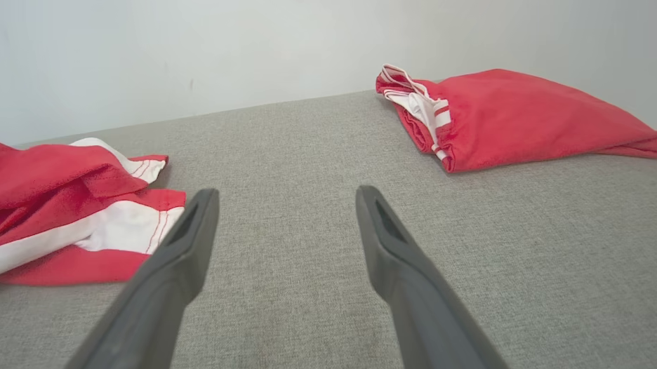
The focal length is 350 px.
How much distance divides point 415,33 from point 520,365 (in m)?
0.566

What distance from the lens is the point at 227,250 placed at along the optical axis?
22.5cm

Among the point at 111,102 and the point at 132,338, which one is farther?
the point at 111,102

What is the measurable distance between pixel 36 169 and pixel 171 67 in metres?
0.406

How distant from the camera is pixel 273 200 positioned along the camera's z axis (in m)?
0.265

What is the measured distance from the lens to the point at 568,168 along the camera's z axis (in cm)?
28.7

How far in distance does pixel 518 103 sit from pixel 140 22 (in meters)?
0.555

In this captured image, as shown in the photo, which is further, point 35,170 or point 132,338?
point 35,170

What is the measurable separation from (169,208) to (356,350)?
0.527ft

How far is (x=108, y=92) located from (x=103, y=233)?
1.574ft

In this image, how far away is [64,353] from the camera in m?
0.173

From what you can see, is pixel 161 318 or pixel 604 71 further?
pixel 604 71

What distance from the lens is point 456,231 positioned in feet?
0.770

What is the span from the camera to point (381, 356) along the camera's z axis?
6.78 inches

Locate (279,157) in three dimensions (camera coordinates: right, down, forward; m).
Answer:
(-0.046, -0.026, 0.318)

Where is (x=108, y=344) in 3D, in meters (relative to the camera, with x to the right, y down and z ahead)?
(-0.039, 0.029, 0.057)

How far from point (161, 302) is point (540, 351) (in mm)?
183

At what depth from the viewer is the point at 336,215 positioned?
24.9cm

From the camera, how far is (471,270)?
0.210 meters

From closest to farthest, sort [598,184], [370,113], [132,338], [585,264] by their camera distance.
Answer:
[132,338] → [585,264] → [598,184] → [370,113]

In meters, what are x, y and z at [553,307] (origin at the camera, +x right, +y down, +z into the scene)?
(0.121, 0.066, 0.190)

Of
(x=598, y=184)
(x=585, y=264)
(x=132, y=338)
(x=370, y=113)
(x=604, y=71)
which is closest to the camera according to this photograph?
(x=132, y=338)

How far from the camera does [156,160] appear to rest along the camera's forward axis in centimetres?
29.5
